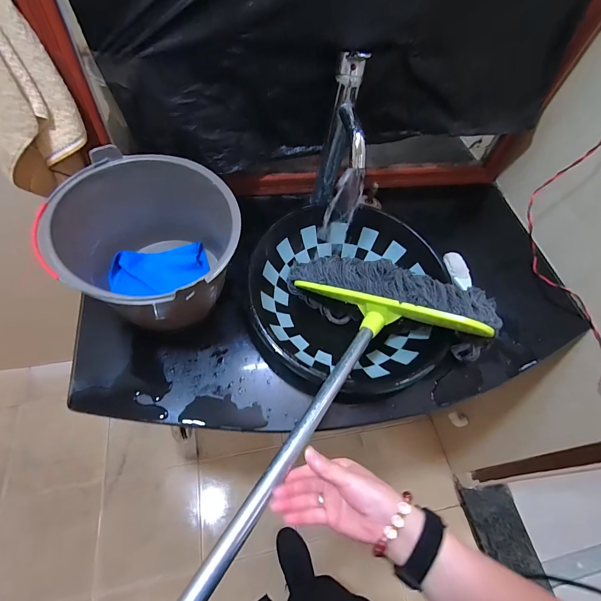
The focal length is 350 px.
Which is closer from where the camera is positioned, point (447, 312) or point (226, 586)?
point (447, 312)

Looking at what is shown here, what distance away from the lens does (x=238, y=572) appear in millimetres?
1061

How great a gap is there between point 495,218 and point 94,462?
153.7cm

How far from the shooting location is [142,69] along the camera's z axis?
0.542 meters

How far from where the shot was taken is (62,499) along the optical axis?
110.7 cm

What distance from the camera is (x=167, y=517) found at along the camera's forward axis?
1.128m

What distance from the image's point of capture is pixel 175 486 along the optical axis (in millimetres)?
1172

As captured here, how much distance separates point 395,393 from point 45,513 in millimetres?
1193

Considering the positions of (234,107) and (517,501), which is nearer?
(234,107)

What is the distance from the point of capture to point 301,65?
598 millimetres

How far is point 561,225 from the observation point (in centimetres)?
74.7

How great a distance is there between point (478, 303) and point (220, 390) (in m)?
0.444

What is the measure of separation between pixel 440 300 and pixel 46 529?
1331 millimetres

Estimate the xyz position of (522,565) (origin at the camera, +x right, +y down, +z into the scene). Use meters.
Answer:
(0.697, 0.832, 1.084)

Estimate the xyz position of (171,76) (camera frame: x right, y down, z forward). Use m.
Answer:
(-0.205, -0.355, 0.548)

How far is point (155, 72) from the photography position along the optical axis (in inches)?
21.31

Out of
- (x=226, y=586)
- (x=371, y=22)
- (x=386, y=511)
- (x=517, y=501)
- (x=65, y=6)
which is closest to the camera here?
(x=386, y=511)

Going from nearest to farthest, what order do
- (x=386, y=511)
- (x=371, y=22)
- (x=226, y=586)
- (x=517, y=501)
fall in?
(x=386, y=511)
(x=371, y=22)
(x=226, y=586)
(x=517, y=501)

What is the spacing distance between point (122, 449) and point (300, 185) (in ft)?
3.433

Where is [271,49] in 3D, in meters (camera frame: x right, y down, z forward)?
(-0.047, -0.406, 0.560)

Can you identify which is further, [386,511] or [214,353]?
[214,353]

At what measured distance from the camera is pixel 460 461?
4.034 feet

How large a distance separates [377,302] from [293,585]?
918 mm
